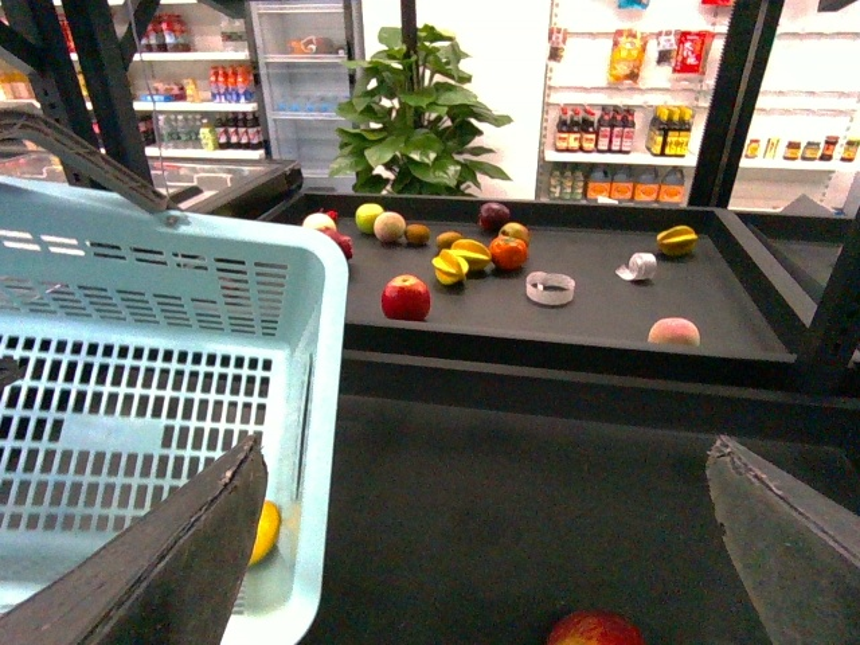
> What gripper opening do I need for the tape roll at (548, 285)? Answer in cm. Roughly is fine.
About 10 cm, judging by the image.
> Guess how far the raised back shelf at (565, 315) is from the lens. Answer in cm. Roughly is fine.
About 105 cm from the camera.
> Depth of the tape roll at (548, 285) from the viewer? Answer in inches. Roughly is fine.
That's 45 in.
